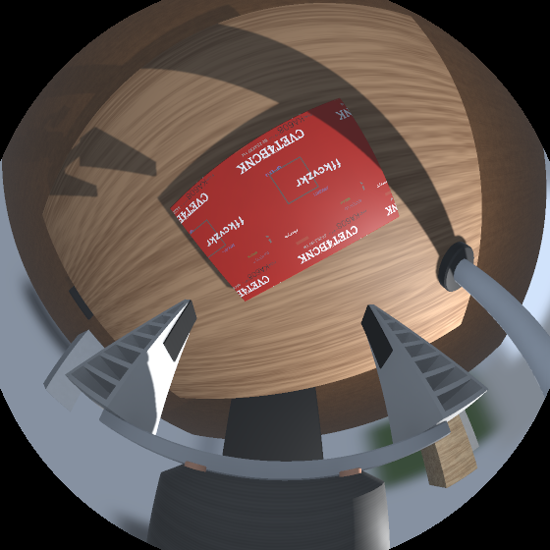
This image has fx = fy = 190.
> camera distance: the point at (232, 304) less than the box at pixel (288, 199)?
No
> Under 7.8 cm from the camera, the point at (257, 94)?
No
> How far is it from the point at (232, 304) over to the box at pixel (288, 199) in cm?
16.5
> Work out whether the point at (223, 100) or the point at (417, 306) is the more distant one.
point at (417, 306)
> Which is closer to the camera if you compare the point at (354, 153) and the point at (190, 266)?
point at (354, 153)
> Say the depth of the point at (136, 292). (in cm)
25.6
> Distance, the point at (354, 153) to the point at (223, 100) in cm?
15.2
